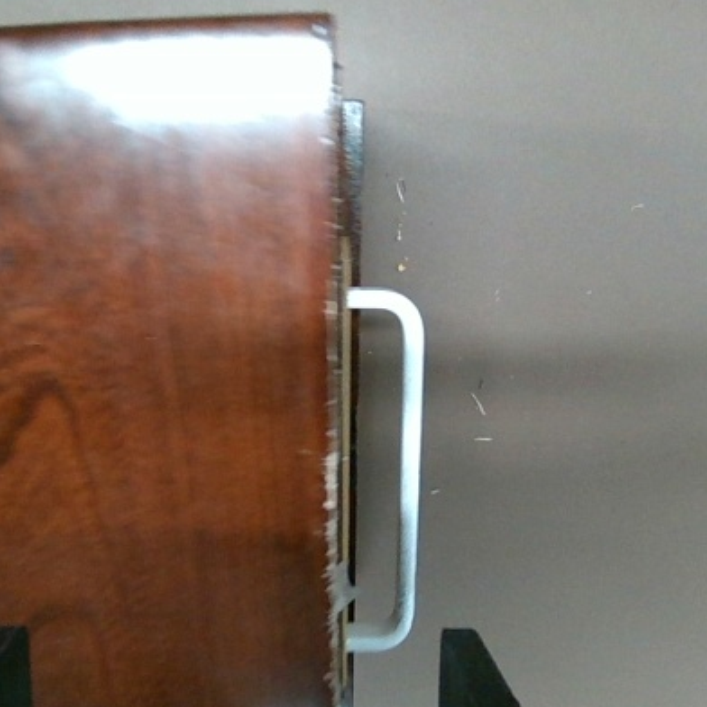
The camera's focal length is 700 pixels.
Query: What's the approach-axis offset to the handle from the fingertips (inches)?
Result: 6.2
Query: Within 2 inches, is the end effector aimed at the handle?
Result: no
